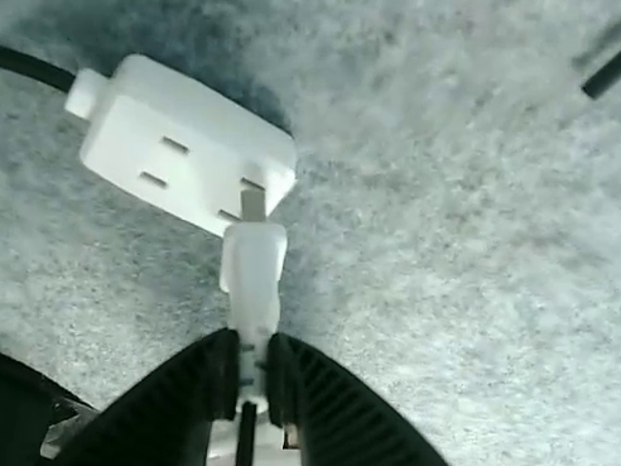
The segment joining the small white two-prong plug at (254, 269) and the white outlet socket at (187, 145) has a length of 34 mm.
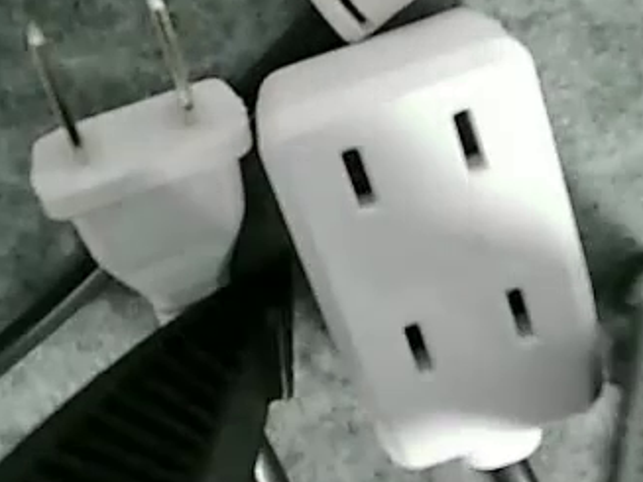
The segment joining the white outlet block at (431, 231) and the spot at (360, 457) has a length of 40 mm.
